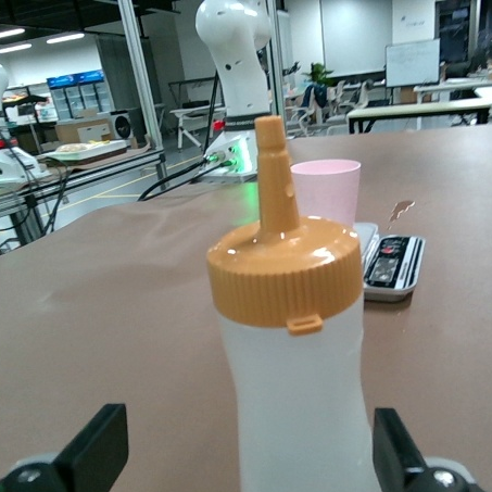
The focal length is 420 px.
The bottle seen at (x=285, y=272) is the target. How far do I shift sideways and vertically to align?
(A) right: 1 cm, down: 6 cm
(B) right: 1 cm, up: 6 cm
-> (B) right: 1 cm, up: 6 cm
you're the gripper. is the pink cup seen at (x=326, y=184) less than 10 cm from your fingertips?
(A) Yes
(B) No
-> (B) No
Find the depth of the bottle seen at (x=285, y=272).
(A) 12 cm
(B) 19 cm
-> (A) 12 cm
